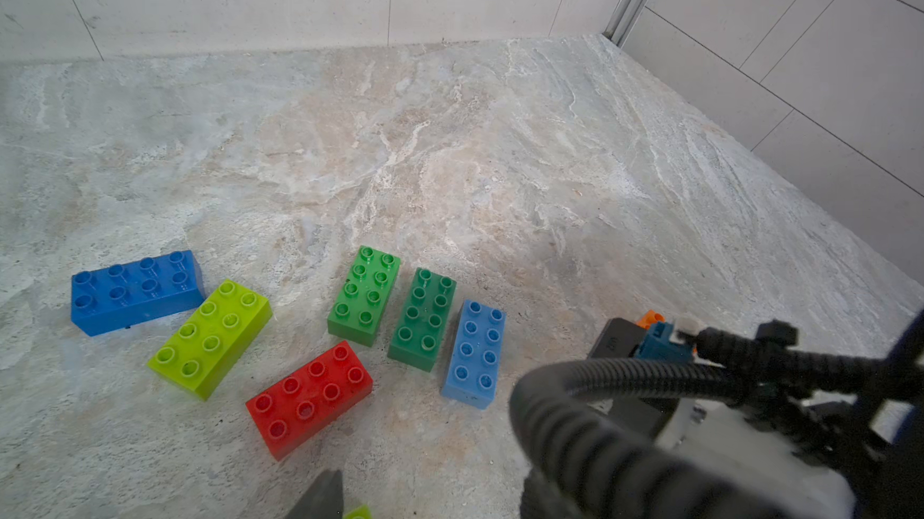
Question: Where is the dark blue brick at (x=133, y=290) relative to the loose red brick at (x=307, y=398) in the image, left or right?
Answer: left

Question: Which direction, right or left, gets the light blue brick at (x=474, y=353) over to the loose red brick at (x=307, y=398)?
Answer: left

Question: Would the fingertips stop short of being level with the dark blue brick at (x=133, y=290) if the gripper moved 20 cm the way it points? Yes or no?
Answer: no

